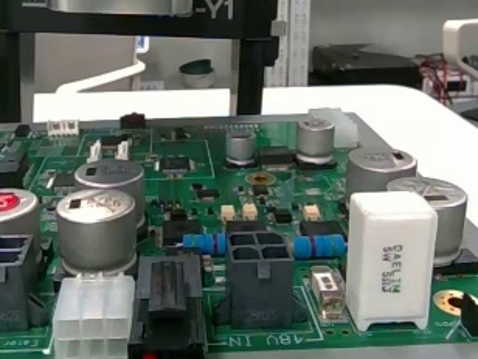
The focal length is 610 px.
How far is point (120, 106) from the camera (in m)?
0.762
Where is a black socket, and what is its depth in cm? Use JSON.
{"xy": [256, 266], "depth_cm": 11.9}
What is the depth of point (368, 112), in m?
0.728
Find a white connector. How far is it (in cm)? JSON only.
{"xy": [93, 320], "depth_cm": 11.1}
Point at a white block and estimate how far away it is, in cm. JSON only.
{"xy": [390, 260], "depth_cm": 11.8}
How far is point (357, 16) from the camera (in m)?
2.701
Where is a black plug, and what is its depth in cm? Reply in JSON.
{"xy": [166, 308], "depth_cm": 10.8}
